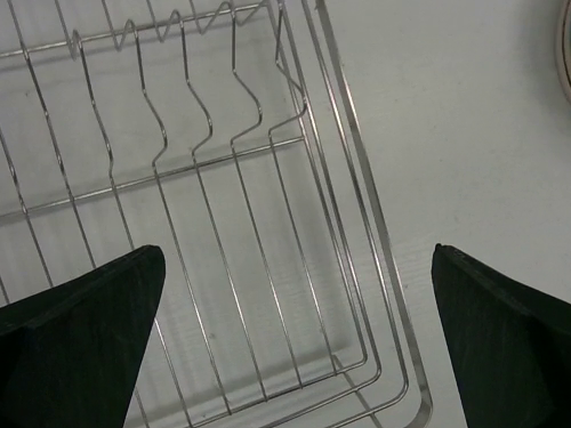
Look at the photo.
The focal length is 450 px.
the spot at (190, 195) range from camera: 35 cm
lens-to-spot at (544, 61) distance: 40 cm
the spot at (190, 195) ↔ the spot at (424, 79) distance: 22 cm
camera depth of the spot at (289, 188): 37 cm
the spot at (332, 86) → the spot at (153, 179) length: 16 cm
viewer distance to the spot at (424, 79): 38 cm
